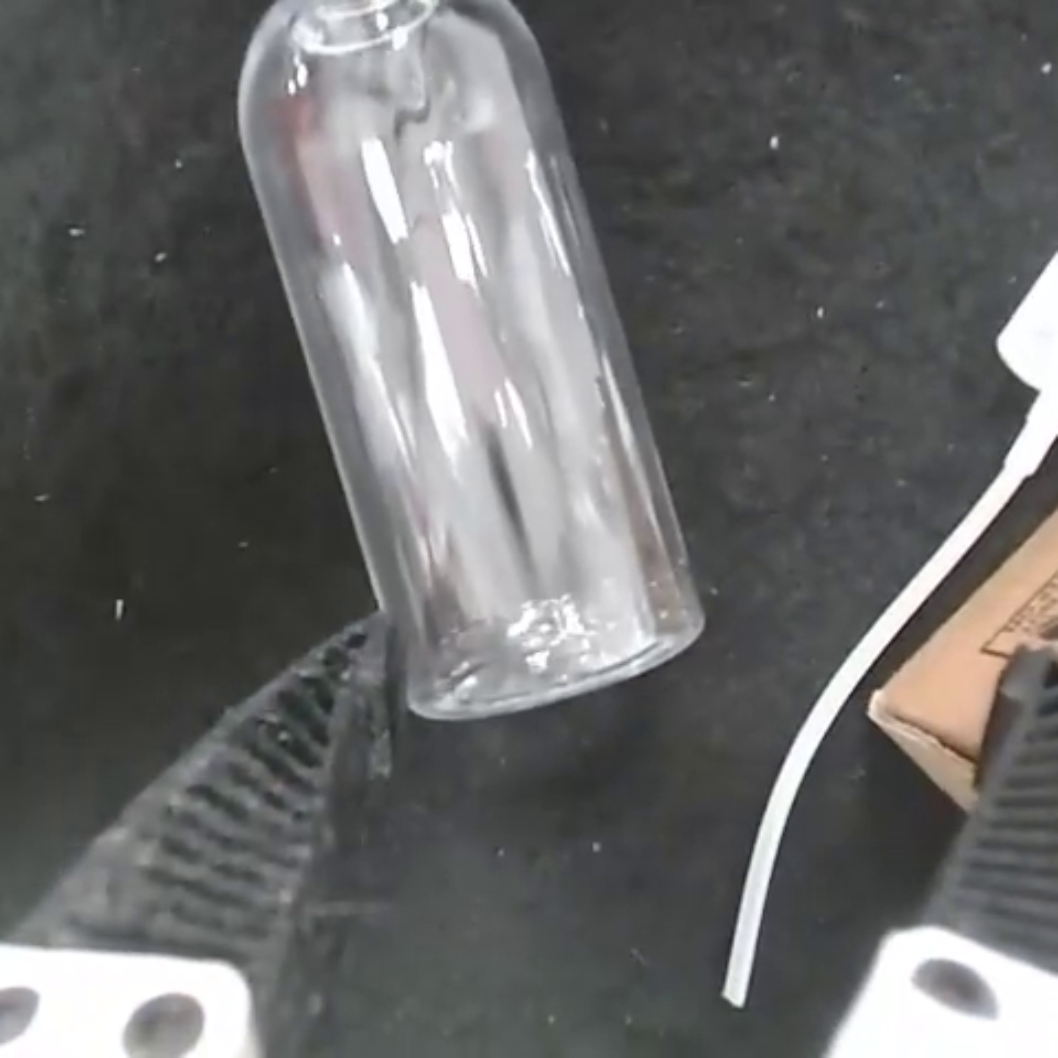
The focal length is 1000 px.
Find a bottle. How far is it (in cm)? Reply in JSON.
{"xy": [415, 181], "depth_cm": 13.4}
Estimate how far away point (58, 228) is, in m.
0.152
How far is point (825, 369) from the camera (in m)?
0.156
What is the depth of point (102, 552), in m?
0.153
